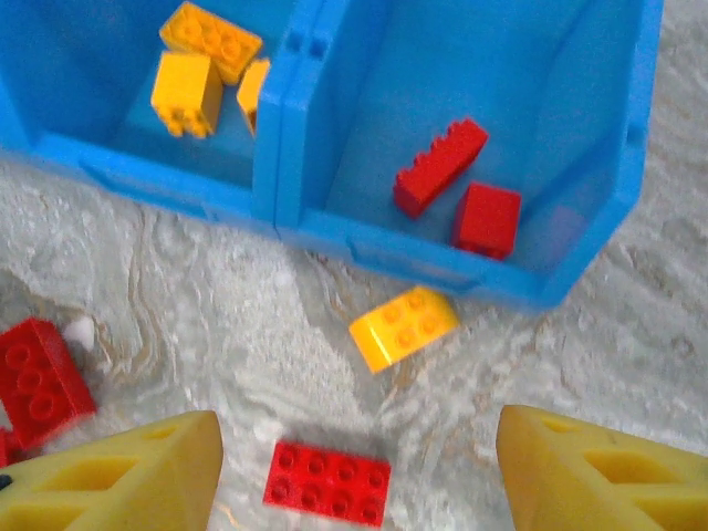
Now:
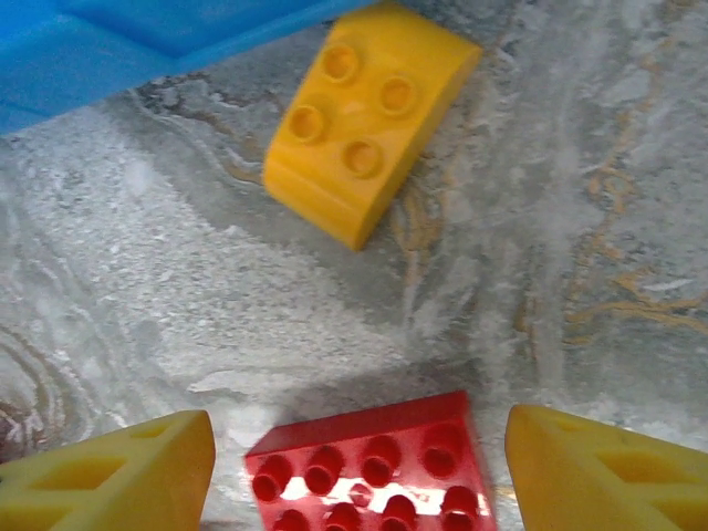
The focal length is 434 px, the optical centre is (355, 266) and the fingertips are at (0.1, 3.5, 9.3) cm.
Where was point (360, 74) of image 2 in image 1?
[420, 308]
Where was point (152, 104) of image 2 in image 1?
[311, 253]
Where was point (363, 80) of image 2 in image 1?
[419, 311]
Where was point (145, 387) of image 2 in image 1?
[217, 382]
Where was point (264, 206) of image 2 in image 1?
[340, 329]
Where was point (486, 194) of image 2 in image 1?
[436, 379]
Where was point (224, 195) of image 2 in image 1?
[323, 312]
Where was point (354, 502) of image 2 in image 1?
[327, 486]
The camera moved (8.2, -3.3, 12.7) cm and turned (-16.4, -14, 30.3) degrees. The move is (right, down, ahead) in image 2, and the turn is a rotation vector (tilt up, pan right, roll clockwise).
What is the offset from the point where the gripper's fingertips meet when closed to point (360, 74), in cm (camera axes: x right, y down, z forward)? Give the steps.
Match in image 1: (420, 308)
Lens distortion: small
With the camera's turn undone = (420, 308) rotated by (16.4, 14, -30.3) degrees = (513, 114)
Parallax in x = 513 - 360 = 153 px
Pixels from centre = 513 - 355 = 158 px
Depth = (focal length * move right - pixels from centre * move ahead) / parallax = (434 * 8.2 - 158 * 12.7) / 153 = (3558.8 - 2006.6) / 153 = 1552.2 / 153 = 10.1 cm
Right of the camera = (x - centre x) * depth / focal length = (360 - 355) * 10.1 / 434 = 0.1 cm
Down from the camera = (y - centre y) * depth / focal length = (74 - 266) * 10.1 / 434 = -4.5 cm
Offset = (right, down, depth) - fingertips = (0.1, -4.5, 10.1) - (0.1, 3.5, 9.3) = (0.0, -8.0, 0.8) cm
Between the fingers? no
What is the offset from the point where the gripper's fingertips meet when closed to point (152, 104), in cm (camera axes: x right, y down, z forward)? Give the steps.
Match in image 1: (311, 253)
Lens distortion: small
With the camera's turn undone = (311, 253) rotated by (16.4, 14, -30.3) degrees = (379, 127)
Parallax in x = 379 - 152 = 227 px
Pixels from centre = 379 - 355 = 24 px
Depth = (focal length * move right - pixels from centre * move ahead) / parallax = (434 * 8.2 - 24 * 12.7) / 227 = (3558.8 - 304.8) / 227 = 3254 / 227 = 14.3 cm
Right of the camera = (x - centre x) * depth / focal length = (152 - 355) * 14.3 / 434 = -6.7 cm
Down from the camera = (y - centre y) * depth / focal length = (104 - 266) * 14.3 / 434 = -5.3 cm
Offset = (right, down, depth) - fingertips = (-6.7, -5.3, 14.3) - (0.1, 3.5, 9.3) = (-6.8, -8.8, 5.0) cm
Between the fingers? no
